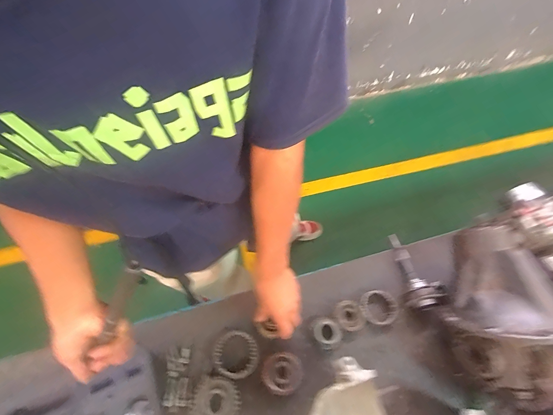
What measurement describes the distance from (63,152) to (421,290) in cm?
61.5

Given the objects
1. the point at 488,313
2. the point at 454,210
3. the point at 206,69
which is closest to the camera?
the point at 206,69

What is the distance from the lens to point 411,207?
146.8 centimetres

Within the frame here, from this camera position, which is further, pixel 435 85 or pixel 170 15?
pixel 435 85

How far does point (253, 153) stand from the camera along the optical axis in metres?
0.356

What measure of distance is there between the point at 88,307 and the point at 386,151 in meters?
2.124

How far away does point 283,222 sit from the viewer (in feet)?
1.253

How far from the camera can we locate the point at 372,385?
454 mm

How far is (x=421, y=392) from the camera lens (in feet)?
1.571

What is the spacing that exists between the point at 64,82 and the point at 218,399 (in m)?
0.519

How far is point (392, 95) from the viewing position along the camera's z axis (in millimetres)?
2027

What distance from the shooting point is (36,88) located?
18.0 centimetres

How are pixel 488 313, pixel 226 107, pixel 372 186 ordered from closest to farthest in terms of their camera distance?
1. pixel 226 107
2. pixel 488 313
3. pixel 372 186

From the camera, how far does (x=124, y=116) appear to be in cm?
21.4

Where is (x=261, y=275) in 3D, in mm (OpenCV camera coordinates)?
(-27, 120, 462)

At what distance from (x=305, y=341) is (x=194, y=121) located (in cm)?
47.6

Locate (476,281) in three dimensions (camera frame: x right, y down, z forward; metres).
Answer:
(0.352, 0.130, 0.461)

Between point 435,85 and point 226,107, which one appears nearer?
point 226,107

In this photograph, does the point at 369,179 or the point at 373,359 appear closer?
the point at 373,359

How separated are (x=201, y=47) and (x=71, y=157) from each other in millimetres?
153

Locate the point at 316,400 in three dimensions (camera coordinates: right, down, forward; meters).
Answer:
(0.059, 0.283, 0.383)

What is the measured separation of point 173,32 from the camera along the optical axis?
181mm

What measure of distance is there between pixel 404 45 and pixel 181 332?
1.969 meters
